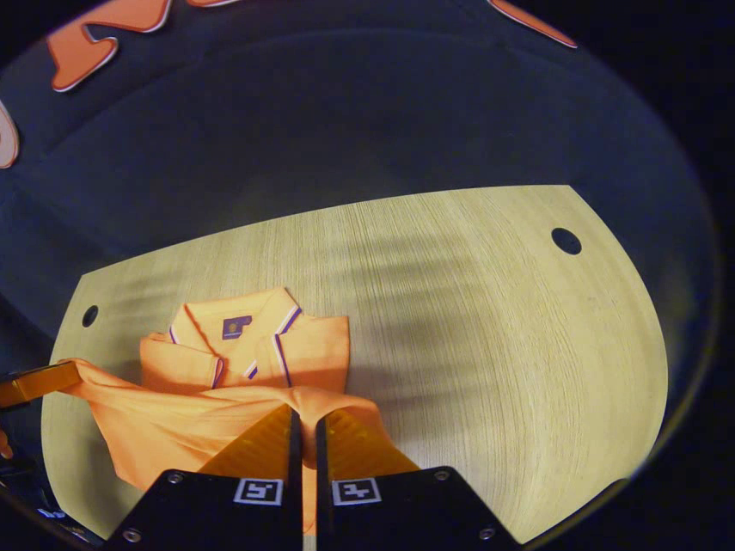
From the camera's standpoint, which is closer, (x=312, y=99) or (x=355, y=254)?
(x=312, y=99)

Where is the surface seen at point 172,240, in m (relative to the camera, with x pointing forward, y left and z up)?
(0.403, 0.342, 0.078)

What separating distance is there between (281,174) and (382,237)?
0.541 feet

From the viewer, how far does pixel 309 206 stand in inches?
15.74

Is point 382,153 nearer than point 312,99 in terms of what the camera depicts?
No

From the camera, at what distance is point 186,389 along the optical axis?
9.04 inches

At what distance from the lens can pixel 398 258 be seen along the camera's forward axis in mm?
340

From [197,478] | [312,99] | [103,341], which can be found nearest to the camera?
[197,478]

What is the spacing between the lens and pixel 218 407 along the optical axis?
17.1 centimetres

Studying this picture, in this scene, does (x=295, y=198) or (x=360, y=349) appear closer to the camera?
(x=360, y=349)

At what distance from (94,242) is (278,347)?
0.483m

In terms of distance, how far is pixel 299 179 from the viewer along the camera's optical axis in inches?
13.74

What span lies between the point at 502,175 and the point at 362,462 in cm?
45.4

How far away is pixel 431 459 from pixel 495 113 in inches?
17.06

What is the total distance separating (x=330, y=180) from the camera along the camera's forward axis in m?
0.362

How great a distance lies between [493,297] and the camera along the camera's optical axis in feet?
0.957

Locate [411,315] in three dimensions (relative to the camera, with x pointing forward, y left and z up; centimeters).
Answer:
(28.6, -4.7, -4.7)

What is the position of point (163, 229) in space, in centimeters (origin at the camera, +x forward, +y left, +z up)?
(37.4, 34.0, 9.8)

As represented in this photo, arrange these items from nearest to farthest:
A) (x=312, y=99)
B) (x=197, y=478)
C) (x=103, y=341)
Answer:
1. (x=197, y=478)
2. (x=312, y=99)
3. (x=103, y=341)

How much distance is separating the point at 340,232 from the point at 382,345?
19.1 cm

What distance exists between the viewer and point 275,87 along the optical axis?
0.216m

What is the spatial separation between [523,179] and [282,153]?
384mm

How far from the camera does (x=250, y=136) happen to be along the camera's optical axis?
269 mm
